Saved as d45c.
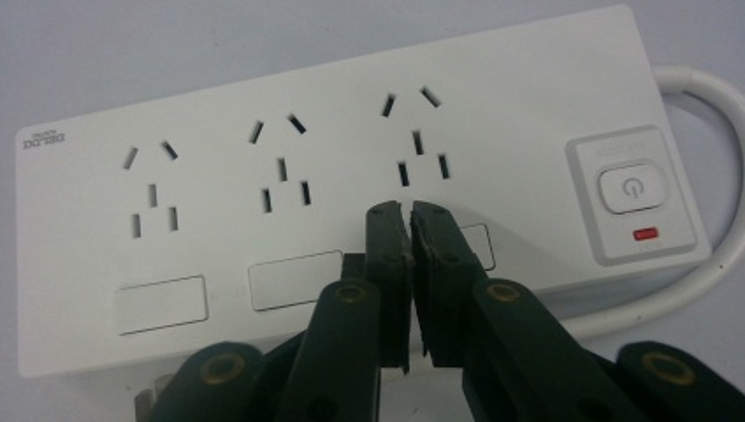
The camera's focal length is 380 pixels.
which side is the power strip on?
left
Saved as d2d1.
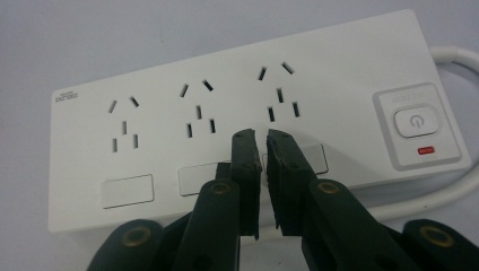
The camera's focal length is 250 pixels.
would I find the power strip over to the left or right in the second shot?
right
